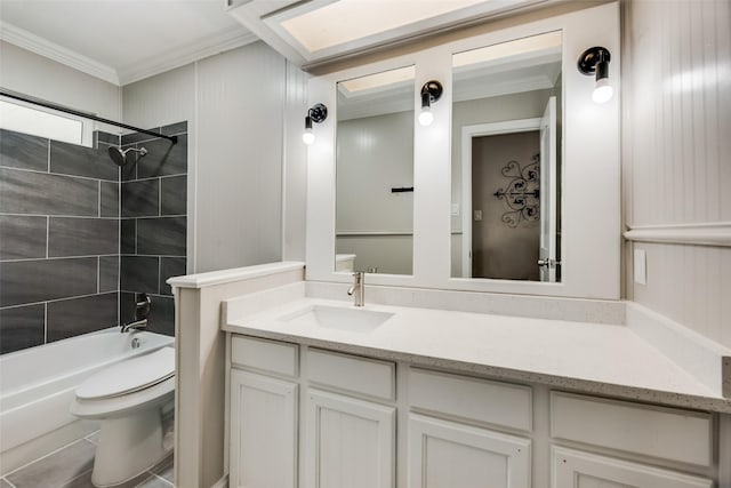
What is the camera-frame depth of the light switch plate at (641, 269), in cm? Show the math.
Edges: (640, 248), (640, 284)
True size parallel to the image plane ≈ 13.1 cm
Size in pixels = 284 - 248 = 36 px
Focal length ≈ 310 px
Distance from the camera = focal length × true size / size in pixels = 310 × 13.1 / 36 = 112.8 cm
